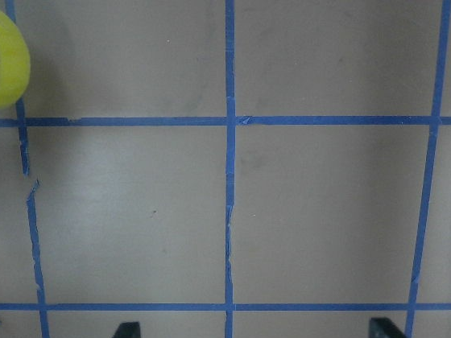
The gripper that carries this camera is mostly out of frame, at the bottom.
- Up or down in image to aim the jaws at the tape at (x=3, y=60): Up.
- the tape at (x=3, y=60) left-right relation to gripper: Left.
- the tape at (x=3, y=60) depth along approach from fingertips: 20.9 centimeters.
